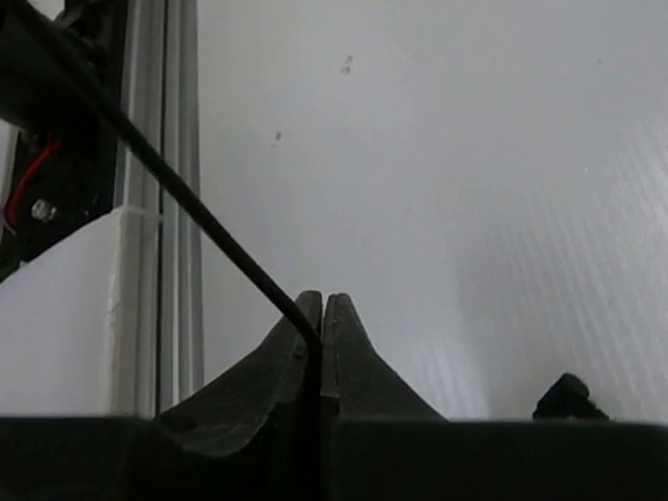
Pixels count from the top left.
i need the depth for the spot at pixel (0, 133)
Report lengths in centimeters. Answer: The spot at pixel (0, 133) sits about 44.4 cm away.
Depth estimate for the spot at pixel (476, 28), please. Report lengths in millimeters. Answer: About 221 mm.
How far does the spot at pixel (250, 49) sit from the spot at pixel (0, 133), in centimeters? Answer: It's about 23.9 cm.
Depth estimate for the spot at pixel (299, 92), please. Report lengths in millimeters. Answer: Its depth is about 267 mm.
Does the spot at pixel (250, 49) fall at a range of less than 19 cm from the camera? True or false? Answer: False.
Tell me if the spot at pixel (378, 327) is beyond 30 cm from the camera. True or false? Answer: False.
